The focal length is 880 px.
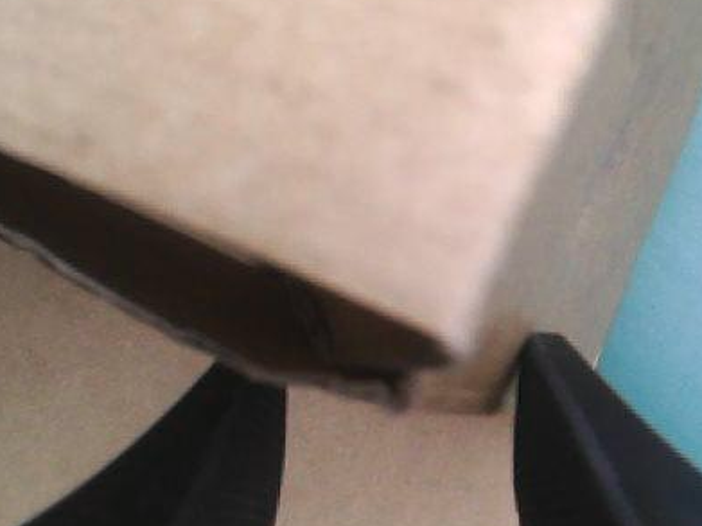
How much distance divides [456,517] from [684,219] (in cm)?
10.1

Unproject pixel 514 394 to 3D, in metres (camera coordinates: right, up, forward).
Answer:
(0.024, -0.019, 0.131)

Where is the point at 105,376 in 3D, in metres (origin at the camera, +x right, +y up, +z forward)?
(-0.071, -0.032, 0.268)

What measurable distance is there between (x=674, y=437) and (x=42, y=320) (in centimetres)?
18.4

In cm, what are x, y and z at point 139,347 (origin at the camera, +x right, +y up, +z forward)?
(-6.2, -2.4, 26.7)

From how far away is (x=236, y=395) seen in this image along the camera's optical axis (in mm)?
100

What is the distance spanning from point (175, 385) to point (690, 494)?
0.651 feet

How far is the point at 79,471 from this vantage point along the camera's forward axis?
267mm

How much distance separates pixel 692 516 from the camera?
0.078 meters

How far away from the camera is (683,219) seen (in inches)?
9.56

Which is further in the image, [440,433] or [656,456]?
[440,433]

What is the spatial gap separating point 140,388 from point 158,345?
13 millimetres

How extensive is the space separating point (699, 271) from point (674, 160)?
0.032 meters

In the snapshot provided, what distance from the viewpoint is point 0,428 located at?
0.275 meters

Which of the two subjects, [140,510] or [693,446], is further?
[693,446]

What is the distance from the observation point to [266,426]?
10.7 cm

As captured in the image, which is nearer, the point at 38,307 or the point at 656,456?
the point at 656,456

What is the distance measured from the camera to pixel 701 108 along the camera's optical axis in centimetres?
24.6

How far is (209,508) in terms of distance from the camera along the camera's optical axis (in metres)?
0.083

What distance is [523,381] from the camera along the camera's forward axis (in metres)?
0.113
